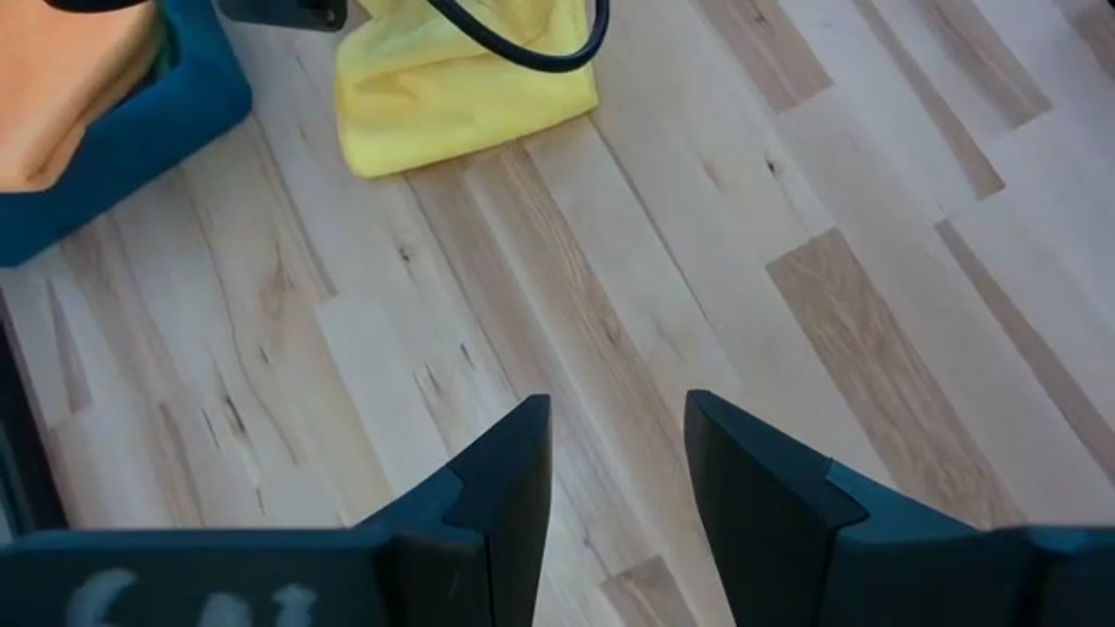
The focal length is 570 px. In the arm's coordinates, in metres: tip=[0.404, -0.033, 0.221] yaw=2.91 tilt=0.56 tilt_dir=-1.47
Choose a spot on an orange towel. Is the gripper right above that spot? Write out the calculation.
Orange towel: pixel (75, 58)
Spot straight below the gripper: (660, 419)
Gap right in the image: about -0.346 m
Gap up in the image: about 0.220 m
Image right, in the arm's axes = (cos(yaw), sin(yaw)) = (cos(2.91), sin(2.91)) = (-0.973, 0.230)
Image up, in the arm's axes = (-sin(yaw), cos(yaw)) = (-0.230, -0.973)
Move = gap right * image right + gap up * image up = -0.346 * (-0.973, 0.230) + 0.220 * (-0.230, -0.973) = (0.286, -0.294) m
Target = tip + move = (0.404, -0.033) + (0.286, -0.294) = (0.690, -0.327) m
Length of the move = sqrt(0.286^2 + (-0.294)^2) = 0.410 m
Lined up (within 0.02 m)? 0.410 >= 0.02, so no
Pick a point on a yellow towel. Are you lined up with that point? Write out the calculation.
Yellow towel: pixel (436, 101)
Spot straight below the gripper: (660, 419)
Gap right in the image: about -0.130 m
Gap up in the image: about 0.194 m
Image right, in the arm's axes = (cos(yaw), sin(yaw)) = (cos(2.91), sin(2.91)) = (-0.973, 0.230)
Image up, in the arm's axes = (-sin(yaw), cos(yaw)) = (-0.230, -0.973)
Move = gap right * image right + gap up * image up = -0.130 * (-0.973, 0.230) + 0.194 * (-0.230, -0.973) = (0.082, -0.219) m
Target = tip + move = (0.404, -0.033) + (0.082, -0.219) = (0.486, -0.252) m
Length of the move = sqrt(0.082^2 + (-0.219)^2) = 0.234 m
Lined up (within 0.02 m)? 0.234 >= 0.02, so no
